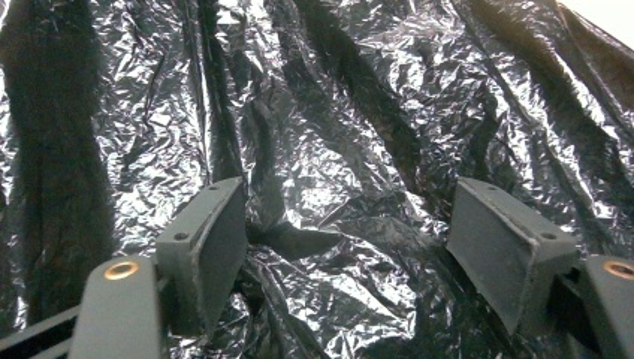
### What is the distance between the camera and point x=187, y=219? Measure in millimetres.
78 mm

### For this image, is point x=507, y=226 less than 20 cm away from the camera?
yes

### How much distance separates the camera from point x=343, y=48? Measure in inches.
6.1 in

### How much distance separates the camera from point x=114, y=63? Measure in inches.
6.0 in

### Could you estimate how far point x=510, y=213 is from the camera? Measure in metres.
0.076 m

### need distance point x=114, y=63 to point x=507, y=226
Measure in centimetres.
17.2 cm

